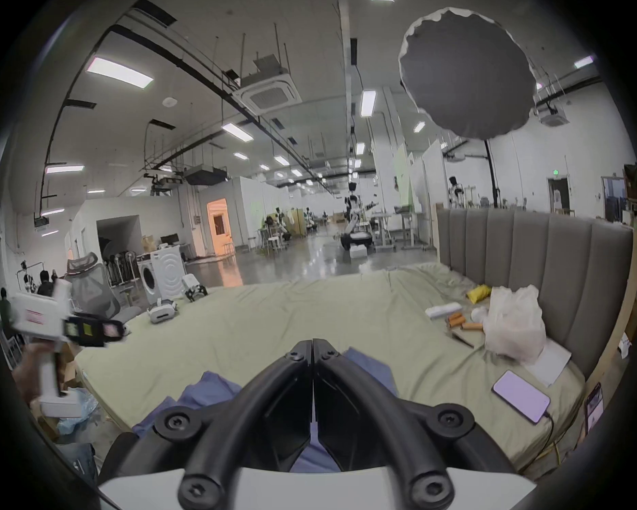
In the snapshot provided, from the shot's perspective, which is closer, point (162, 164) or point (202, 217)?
point (162, 164)

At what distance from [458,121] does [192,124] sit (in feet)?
25.595

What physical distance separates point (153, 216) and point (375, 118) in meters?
8.990

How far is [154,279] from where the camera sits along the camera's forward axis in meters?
2.139

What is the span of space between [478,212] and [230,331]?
116.9 centimetres

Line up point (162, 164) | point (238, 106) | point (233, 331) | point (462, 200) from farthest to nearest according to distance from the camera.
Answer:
point (162, 164) > point (462, 200) > point (238, 106) > point (233, 331)

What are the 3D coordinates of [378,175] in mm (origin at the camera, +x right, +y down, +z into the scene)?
(1953, -2570, 5768)

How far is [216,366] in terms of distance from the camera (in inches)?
19.32

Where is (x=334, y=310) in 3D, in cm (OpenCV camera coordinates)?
(6.8, 23.1, 78.7)

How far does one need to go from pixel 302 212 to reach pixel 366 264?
482.1cm

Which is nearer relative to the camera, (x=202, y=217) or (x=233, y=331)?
(x=233, y=331)

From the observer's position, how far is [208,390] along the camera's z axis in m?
0.377

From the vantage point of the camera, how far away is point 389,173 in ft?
18.324

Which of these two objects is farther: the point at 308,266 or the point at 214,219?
the point at 214,219

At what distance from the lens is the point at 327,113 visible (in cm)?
611.8

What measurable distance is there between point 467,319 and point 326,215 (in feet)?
23.708

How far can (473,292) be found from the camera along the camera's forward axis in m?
0.608

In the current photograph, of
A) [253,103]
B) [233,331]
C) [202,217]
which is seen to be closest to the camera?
[233,331]

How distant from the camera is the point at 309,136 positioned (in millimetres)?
7402

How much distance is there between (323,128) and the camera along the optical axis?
7134 mm

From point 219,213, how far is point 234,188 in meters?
1.246

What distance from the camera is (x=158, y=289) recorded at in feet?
7.075

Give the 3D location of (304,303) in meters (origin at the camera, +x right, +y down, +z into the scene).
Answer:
(-0.065, 0.230, 0.898)
